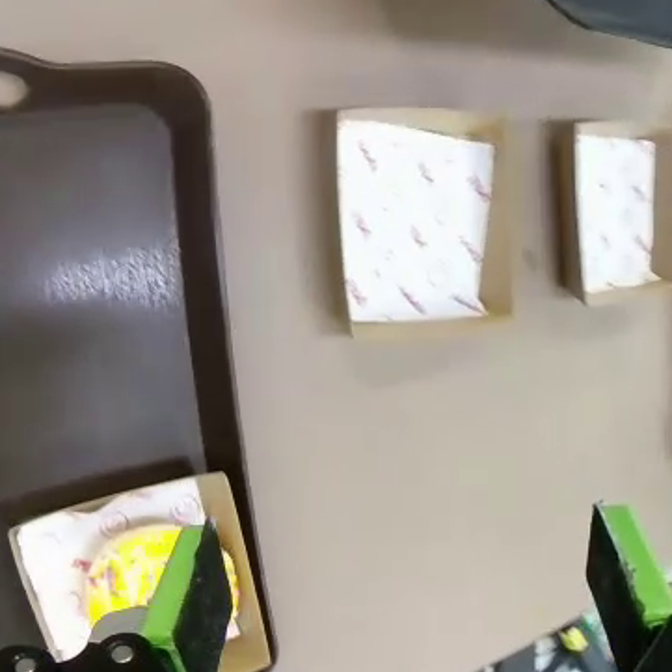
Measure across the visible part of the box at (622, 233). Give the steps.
Actual size ≈ 15.2 cm
Edge pixels: (615, 121), (627, 297)
Apparent size = √((627 - 615)² + (297 - 121)²) = 176 px
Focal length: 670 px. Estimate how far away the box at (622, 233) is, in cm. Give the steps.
Distance = focal length × actual size / apparent size = 670 × 15.2 / 176 = 57.9 cm
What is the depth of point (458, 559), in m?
0.513
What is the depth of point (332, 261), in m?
0.424
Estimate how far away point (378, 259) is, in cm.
44.2
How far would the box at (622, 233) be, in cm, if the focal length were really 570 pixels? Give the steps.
Distance = focal length × actual size / apparent size = 570 × 15.2 / 176 = 49.2 cm
